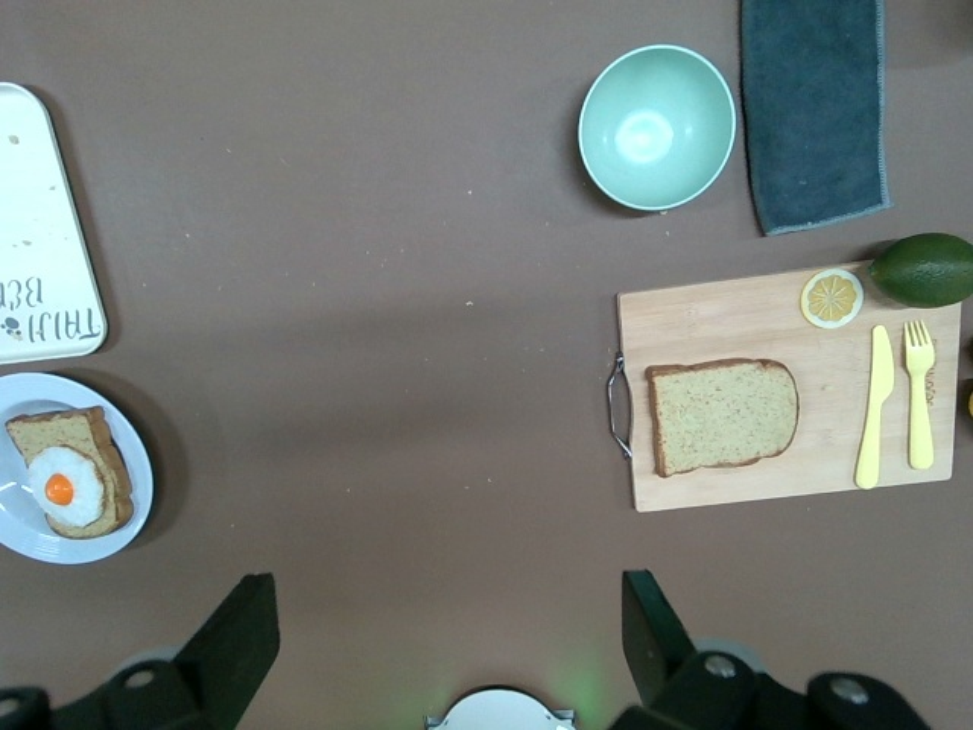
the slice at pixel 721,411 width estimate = 6 inches
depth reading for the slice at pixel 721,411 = 23 inches
